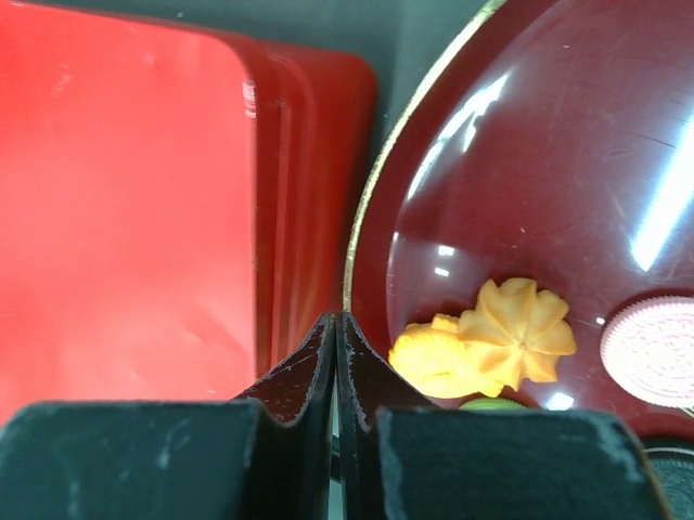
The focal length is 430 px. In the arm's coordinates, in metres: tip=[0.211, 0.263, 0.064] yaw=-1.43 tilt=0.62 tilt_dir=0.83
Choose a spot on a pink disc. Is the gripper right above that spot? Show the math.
Pink disc: pixel (646, 343)
Spot straight below the gripper: (371, 281)
Error right in the picture: about 0.103 m
Error up in the picture: about -0.008 m
Picture right, in the arm's axes = (cos(yaw), sin(yaw)) = (cos(-1.43), sin(-1.43)) = (0.140, -0.990)
Picture up, in the arm's axes = (-sin(yaw), cos(yaw)) = (0.990, 0.140)
Move = error right * picture right + error up * picture up = 0.103 * (0.140, -0.990) + (-0.008) * (0.990, 0.140) = (0.007, -0.103) m
New position = tip + move = (0.211, 0.263) + (0.007, -0.103) = (0.218, 0.160) m
Length of the move = sqrt(0.007^2 + (-0.103)^2) = 0.103 m
Lined up (within 0.02 m)? 0.103 >= 0.02, so no
